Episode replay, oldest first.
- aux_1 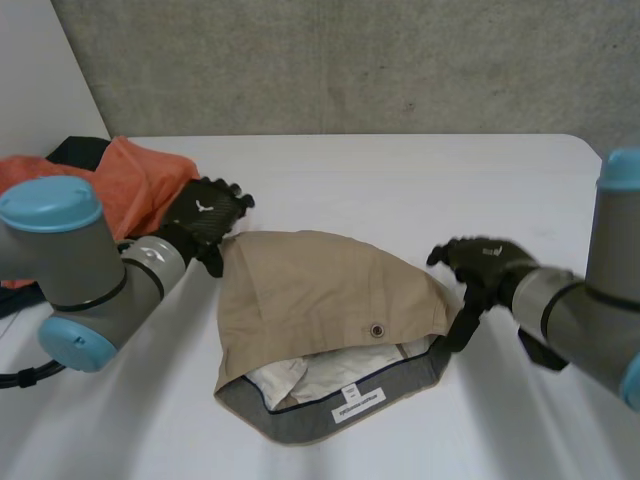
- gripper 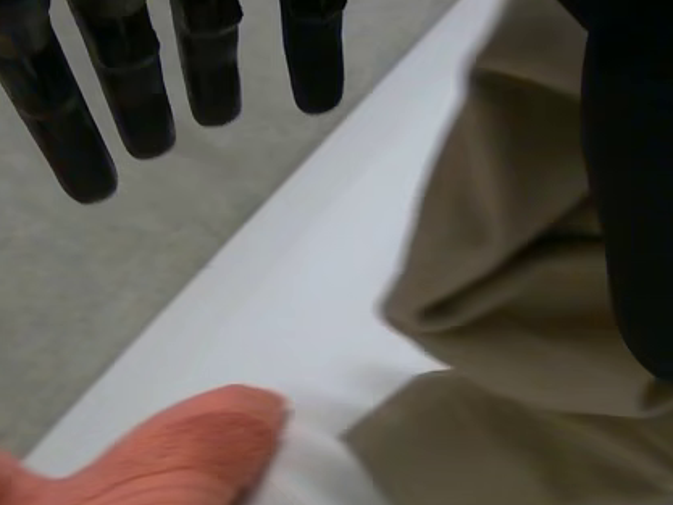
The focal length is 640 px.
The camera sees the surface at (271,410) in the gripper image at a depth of twenty-eight centimetres.
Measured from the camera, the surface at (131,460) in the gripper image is twenty-five centimetres away.
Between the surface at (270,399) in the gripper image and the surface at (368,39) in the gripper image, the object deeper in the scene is the surface at (368,39) in the gripper image.
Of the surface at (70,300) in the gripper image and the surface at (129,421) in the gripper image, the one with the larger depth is the surface at (70,300) in the gripper image.
